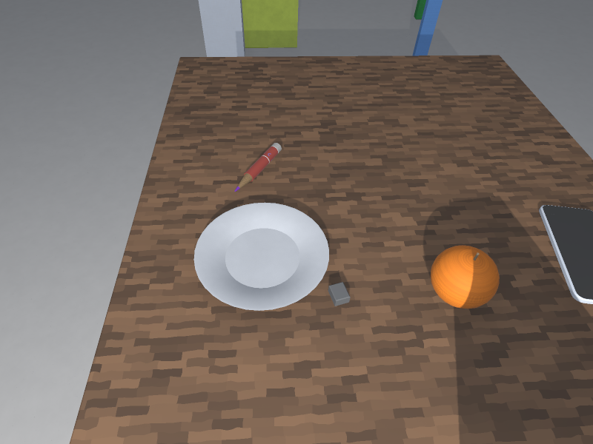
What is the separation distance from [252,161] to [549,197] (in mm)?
453

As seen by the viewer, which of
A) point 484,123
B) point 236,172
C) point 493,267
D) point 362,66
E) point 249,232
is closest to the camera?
point 493,267

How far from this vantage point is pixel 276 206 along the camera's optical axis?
20.89 inches

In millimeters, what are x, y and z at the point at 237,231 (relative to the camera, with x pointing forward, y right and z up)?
(510, -78, -13)

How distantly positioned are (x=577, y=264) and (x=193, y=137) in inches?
23.06

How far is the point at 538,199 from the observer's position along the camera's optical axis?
1.886ft

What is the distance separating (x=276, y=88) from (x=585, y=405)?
0.673 meters

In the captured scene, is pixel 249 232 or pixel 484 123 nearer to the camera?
pixel 249 232

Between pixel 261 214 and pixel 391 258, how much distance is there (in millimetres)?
181

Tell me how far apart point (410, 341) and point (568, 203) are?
13.83 inches

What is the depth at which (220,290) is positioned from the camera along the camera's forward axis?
442 mm

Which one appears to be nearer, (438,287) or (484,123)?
(438,287)

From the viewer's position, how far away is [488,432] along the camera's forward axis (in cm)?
36.3

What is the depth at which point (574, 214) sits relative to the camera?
0.545 metres

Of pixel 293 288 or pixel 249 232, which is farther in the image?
pixel 249 232

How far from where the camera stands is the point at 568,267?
483 millimetres

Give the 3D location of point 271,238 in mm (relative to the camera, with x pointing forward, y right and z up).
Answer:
(507, -32, -22)

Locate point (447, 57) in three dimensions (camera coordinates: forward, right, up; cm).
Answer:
(87.6, 34.1, 37.3)

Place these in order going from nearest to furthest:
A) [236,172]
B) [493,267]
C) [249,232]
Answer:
[493,267]
[249,232]
[236,172]

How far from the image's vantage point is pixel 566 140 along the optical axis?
674mm

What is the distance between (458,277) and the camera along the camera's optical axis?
0.410 metres

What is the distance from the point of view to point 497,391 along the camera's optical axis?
0.388m

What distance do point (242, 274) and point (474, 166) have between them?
412mm
